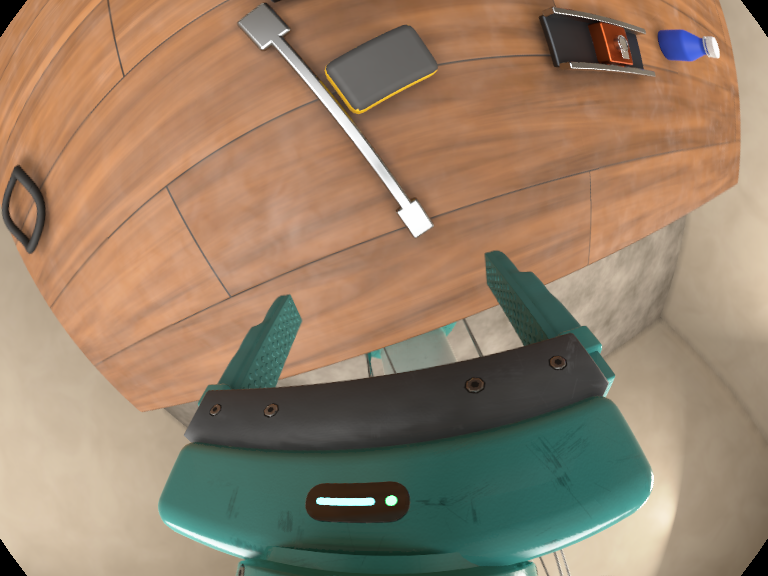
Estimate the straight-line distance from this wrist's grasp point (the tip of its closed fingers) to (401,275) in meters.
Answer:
0.137

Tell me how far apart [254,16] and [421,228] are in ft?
0.832

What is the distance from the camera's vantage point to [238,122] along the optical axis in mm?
186

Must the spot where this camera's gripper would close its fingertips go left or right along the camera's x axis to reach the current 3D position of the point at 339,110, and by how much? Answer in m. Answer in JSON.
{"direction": "left", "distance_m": 0.038}

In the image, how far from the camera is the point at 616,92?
19.2 centimetres

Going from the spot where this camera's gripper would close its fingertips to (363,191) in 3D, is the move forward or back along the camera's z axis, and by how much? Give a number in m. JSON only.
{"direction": "forward", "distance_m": 0.085}

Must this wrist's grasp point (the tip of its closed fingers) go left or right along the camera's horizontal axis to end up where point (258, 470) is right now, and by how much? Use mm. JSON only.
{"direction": "left", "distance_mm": 29}

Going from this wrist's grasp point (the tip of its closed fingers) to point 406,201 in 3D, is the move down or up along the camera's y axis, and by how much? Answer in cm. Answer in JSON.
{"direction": "up", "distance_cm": 7.8}

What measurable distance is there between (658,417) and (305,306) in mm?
2699

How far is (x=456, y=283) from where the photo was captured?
0.995ft

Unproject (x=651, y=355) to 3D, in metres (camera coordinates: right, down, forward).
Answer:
(2.524, 0.637, 1.678)

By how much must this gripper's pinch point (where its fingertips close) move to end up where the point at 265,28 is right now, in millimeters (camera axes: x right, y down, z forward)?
(-99, -213, -13)

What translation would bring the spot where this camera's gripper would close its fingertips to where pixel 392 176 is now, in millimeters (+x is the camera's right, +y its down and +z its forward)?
(5, -97, 74)

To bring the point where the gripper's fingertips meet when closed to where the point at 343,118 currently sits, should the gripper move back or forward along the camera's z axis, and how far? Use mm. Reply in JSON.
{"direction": "forward", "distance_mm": 42}

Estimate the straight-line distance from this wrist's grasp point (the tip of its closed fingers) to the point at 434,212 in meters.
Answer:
0.136

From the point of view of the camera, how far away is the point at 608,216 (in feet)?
0.928

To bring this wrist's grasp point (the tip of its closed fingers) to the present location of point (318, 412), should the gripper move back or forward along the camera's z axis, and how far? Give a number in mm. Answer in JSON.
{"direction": "back", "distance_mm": 93}

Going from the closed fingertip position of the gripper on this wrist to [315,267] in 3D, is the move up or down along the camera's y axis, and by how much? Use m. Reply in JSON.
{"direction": "up", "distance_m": 0.021}

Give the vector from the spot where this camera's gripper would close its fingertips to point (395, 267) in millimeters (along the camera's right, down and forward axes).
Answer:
(10, -21, 130)
